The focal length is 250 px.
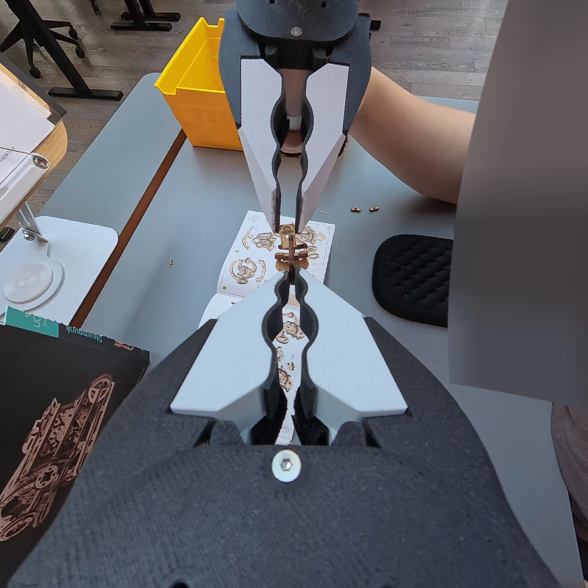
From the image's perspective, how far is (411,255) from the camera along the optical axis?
0.336m

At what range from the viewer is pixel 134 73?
193.2 cm

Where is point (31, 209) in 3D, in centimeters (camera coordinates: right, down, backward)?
(-146.5, -47.0, -137.8)

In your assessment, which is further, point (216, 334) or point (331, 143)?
point (331, 143)

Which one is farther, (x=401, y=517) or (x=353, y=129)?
(x=353, y=129)

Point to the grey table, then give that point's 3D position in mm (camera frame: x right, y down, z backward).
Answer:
[197,203], at (-160, -149, -408)

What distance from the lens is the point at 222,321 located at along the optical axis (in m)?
0.095

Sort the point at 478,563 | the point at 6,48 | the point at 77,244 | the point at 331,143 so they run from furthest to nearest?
the point at 6,48 → the point at 77,244 → the point at 331,143 → the point at 478,563

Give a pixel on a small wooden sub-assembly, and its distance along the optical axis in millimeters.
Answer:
(288, 254), 150 millimeters

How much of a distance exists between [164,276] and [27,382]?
0.202 m

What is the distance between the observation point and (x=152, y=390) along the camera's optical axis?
0.070m

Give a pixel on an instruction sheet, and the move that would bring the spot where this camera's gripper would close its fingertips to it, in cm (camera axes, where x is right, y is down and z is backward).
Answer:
(251, 254), offset (-6.0, -4.2, -20.1)

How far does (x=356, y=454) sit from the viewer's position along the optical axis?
0.052 m

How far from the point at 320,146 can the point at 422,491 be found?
164 millimetres

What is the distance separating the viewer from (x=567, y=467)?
9.48 inches

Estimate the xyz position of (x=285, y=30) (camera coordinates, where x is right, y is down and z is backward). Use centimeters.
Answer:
(-0.5, -15.5, -14.5)

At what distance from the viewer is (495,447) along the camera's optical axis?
0.262 meters

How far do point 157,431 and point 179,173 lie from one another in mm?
483

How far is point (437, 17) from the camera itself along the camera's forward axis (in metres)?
2.103

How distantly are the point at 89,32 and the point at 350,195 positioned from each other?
11.311 feet
